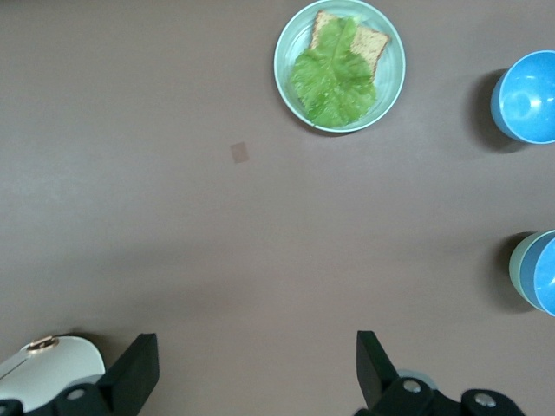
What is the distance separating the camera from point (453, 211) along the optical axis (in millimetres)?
550

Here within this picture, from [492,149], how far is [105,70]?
0.625 metres

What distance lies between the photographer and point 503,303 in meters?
0.565

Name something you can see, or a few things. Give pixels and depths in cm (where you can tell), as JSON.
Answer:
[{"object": "green bowl", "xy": [516, 269], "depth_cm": 52.4}, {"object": "pale-green plate", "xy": [291, 39], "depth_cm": 50.5}, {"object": "blue bowl", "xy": [548, 276]}]

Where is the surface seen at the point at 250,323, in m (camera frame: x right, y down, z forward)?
(-0.049, 0.183, 0.547)

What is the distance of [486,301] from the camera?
56.3 centimetres

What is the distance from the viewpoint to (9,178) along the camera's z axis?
1.680 ft

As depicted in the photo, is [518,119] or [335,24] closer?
[335,24]

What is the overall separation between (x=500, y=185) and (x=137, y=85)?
0.604 meters

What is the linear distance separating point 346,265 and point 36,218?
493 millimetres

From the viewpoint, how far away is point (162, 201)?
1.721 feet

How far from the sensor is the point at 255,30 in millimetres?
514

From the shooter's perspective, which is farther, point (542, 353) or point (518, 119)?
point (542, 353)

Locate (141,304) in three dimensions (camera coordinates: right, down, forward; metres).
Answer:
(-0.222, 0.149, 0.535)

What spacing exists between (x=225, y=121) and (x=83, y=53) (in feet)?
0.772

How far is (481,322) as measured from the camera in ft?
1.856

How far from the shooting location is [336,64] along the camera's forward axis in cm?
48.5
